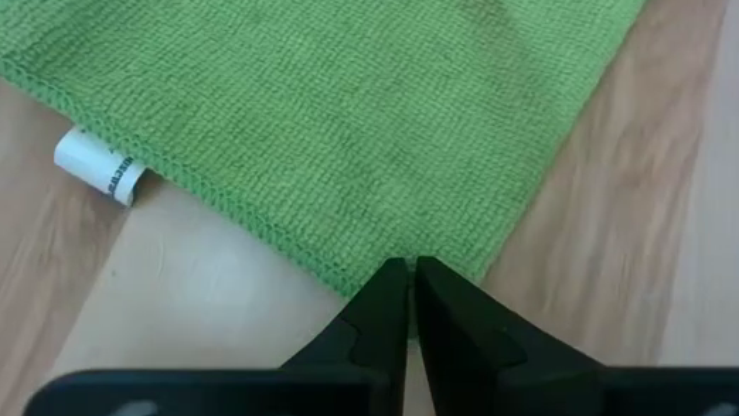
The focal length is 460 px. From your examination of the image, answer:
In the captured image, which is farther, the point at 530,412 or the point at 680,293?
the point at 680,293

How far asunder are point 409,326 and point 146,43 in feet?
0.31

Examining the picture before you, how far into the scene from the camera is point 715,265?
0.380ft

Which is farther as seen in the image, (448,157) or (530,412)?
(448,157)

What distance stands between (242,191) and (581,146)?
0.09m

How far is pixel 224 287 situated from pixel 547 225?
8.2 cm

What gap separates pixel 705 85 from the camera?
0.13m

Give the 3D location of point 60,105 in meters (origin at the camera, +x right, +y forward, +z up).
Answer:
(-0.072, 0.105, 0.024)

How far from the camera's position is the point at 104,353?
108mm

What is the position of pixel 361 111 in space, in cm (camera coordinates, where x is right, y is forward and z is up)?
(-0.2, 11.8, 2.5)

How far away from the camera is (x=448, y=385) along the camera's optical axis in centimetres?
7.8

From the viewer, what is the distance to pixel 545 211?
118 millimetres

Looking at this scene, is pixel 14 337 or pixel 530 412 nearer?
pixel 530 412

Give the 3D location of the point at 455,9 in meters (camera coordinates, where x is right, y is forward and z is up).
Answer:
(0.024, 0.127, 0.056)

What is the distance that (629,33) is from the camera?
0.426 ft

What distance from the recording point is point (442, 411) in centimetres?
8.2

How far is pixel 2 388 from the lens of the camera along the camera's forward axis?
0.11 meters

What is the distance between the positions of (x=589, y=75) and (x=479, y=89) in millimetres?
31

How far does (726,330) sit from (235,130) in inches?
5.11

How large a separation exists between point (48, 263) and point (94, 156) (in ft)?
0.10

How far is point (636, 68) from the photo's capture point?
127 millimetres
